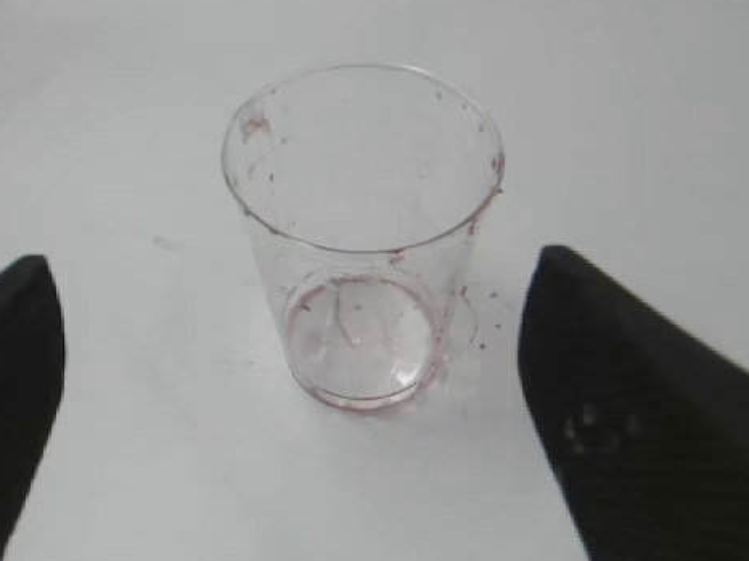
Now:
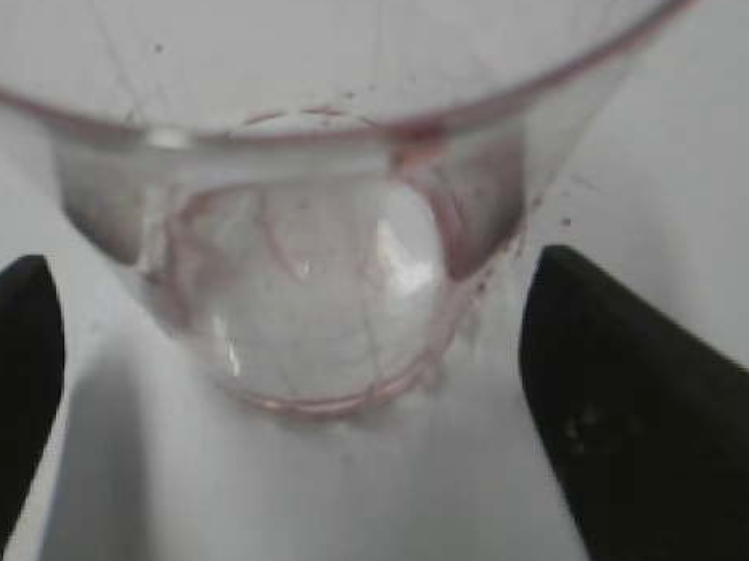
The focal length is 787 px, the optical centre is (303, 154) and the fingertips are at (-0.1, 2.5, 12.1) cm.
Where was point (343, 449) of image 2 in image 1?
[375, 430]
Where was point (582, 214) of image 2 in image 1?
[505, 321]
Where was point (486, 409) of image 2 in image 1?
[449, 415]
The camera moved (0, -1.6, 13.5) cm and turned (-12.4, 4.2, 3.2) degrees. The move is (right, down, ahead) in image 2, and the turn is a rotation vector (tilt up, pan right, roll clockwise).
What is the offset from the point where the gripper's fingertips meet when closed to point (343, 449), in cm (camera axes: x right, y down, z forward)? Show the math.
Match in image 1: (375, 430)
Lens distortion: small
Without the rotation = (375, 430) rotated by (12.4, -4.2, -3.2) degrees = (325, 246)
Shift in y = 246 - 449 = -203 px
Pixels from centre = 246 - 154 = 92 px
Depth = (focal length * move down - pixels from centre * move ahead) / shift = (787 * (-1.6) - 92 * 13.5) / (-203) = (-1259.2 - 1242) / (-203) = -2501.2 / (-203) = 12.3 cm
Right of the camera = (x - centre x) * depth / focal length = (343 - 303) * 12.3 / 787 = 0.6 cm
Down from the camera = (y - centre y) * depth / focal length = (449 - 154) * 12.3 / 787 = 4.6 cm
Offset = (right, down, depth) - fingertips = (0.6, 4.6, 12.3) - (-0.1, 2.5, 12.1) = (0.7, 2.1, 0.2) cm
Between the fingers? no
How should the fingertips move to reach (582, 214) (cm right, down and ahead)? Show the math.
Match in image 1: (505, 321)
Lens distortion: small
Without the rotation = (505, 321) rotated by (12.4, -4.2, -3.2) degrees = (445, 138)
Shift in x = 445 - 582 = -137 px
Pixels from centre = 445 - 303 = 142 px
Depth = (focal length * move right - pixels from centre * move ahead) / shift = (787 * 0 - 142 * 13.5) / (-137) = (0 - 1917) / (-137) = -1917 / (-137) = 14.0 cm
Right of the camera = (x - centre x) * depth / focal length = (582 - 303) * 14.0 / 787 = 5.0 cm
Down from the camera = (y - centre y) * depth / focal length = (214 - 154) * 14.0 / 787 = 1.1 cm
Offset = (right, down, depth) - fingertips = (5.0, 1.1, 14.0) - (-0.1, 2.5, 12.1) = (5.1, -1.4, 1.9) cm
Between the fingers? no
